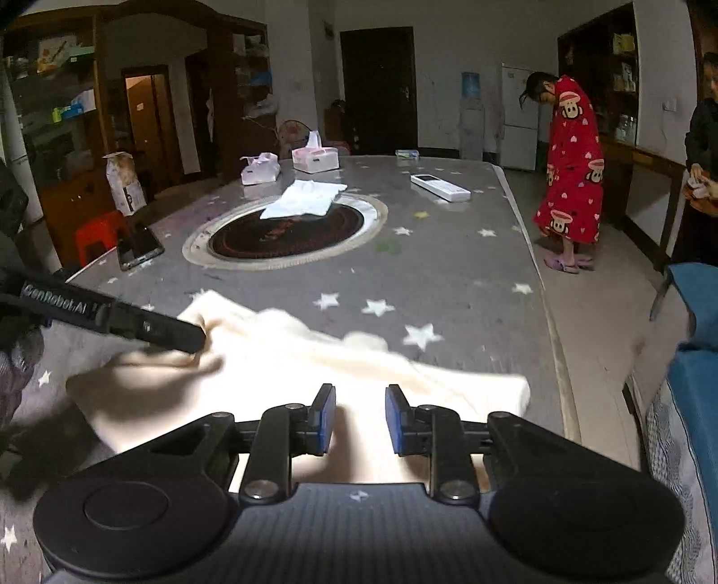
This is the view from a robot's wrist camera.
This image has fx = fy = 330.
Q1. Does pixel x=332, y=112 lie farther from the camera than pixel x=426, y=428?
A1. yes

Q2. Out of pixel x=409, y=574 and pixel x=523, y=148, which is closer in?
A2. pixel x=409, y=574

Q3. How far away from the viewer does pixel x=514, y=311 sit in centimeters? Just the number.
A3. 27.4

Q4. Depth comparison between pixel x=575, y=157 and pixel x=525, y=435: which is farther?
A4. pixel x=575, y=157

Q5. how far is it pixel x=523, y=148 to pixel x=514, y=311
In centimeters, please. Just the number.
A5. 441.1

